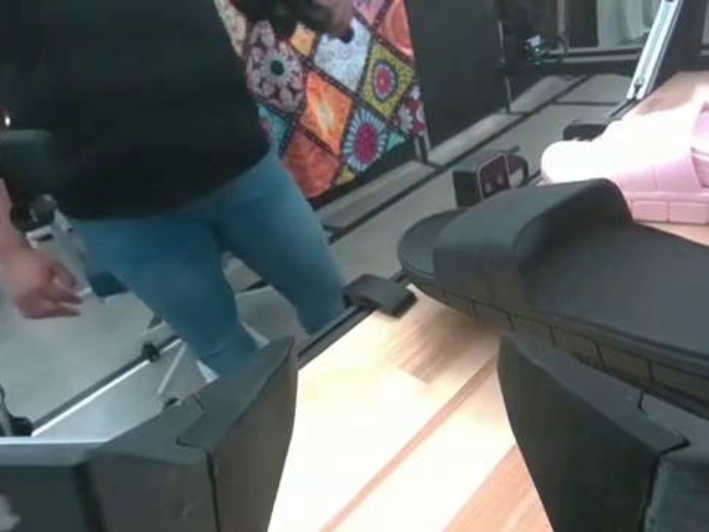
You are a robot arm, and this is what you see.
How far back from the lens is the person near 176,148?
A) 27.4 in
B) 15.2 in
A

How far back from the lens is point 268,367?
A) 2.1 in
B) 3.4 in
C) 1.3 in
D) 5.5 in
B

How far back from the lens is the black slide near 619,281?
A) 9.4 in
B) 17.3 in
A

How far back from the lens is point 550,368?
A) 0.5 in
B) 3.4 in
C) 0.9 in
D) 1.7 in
B

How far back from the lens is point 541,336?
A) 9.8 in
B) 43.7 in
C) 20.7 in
A

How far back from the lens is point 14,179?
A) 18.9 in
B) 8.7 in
A

